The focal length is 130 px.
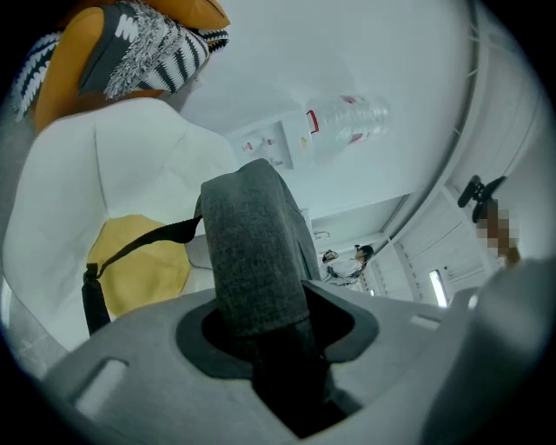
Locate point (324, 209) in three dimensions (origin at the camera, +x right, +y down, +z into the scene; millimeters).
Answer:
(407, -110, 1136)

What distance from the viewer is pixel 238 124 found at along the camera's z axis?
0.44m

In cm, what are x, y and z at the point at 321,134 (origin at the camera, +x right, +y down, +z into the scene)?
(19.1, -38.8, 50.7)

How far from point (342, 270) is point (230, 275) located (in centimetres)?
162.7

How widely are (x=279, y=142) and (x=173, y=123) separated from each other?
0.39 meters

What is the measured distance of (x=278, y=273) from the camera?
0.247 feet

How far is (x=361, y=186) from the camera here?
93.5 centimetres

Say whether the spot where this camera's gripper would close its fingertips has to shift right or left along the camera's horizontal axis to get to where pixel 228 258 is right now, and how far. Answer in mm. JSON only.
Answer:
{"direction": "left", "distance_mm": 39}

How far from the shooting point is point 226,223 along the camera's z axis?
83 millimetres

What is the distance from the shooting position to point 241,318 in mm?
65

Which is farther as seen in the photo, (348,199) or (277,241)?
(348,199)

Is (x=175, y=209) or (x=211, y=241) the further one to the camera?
(x=175, y=209)

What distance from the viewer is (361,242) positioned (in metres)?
2.06

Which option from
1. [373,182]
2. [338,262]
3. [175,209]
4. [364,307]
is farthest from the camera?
[338,262]

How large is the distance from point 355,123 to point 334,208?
0.77m

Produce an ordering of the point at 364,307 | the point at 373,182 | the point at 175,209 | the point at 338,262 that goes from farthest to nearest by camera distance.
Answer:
the point at 338,262, the point at 373,182, the point at 175,209, the point at 364,307

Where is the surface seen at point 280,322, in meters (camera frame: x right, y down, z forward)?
(0.001, 0.059, 0.065)

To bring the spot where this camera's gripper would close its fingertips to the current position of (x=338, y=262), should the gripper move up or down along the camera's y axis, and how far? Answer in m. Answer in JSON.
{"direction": "down", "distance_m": 0.449}

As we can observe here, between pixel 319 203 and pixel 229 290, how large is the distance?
3.533ft

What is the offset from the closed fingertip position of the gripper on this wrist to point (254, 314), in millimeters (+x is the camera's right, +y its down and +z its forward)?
(-22, 0, -44)

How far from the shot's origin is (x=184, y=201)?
41.1 centimetres

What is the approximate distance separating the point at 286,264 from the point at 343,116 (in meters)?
0.65

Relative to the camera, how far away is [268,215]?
0.09m

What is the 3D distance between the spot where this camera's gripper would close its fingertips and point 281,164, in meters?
0.57

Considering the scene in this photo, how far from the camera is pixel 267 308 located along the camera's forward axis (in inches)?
2.66

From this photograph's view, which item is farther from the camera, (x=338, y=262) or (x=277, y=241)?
(x=338, y=262)

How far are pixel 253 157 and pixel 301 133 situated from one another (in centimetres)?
23.3
